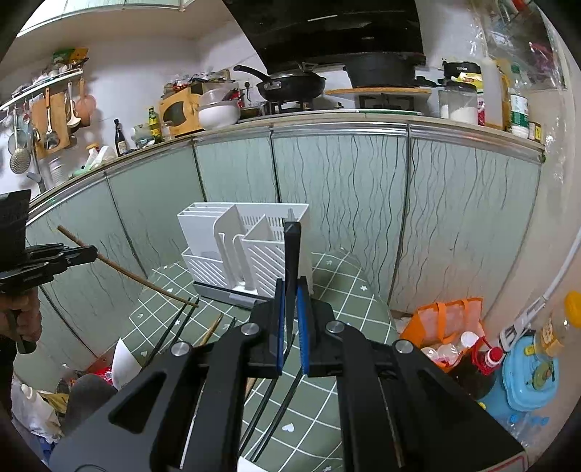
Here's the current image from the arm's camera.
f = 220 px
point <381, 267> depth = 72.8 cm
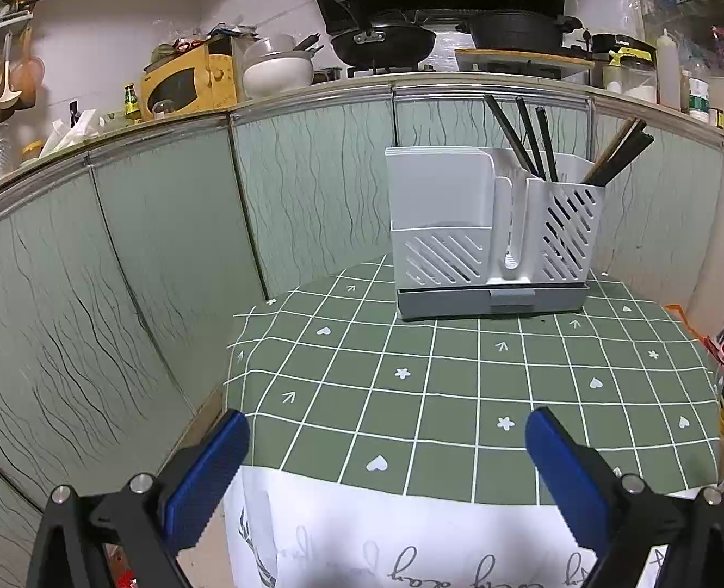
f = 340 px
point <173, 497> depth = 6.1 cm
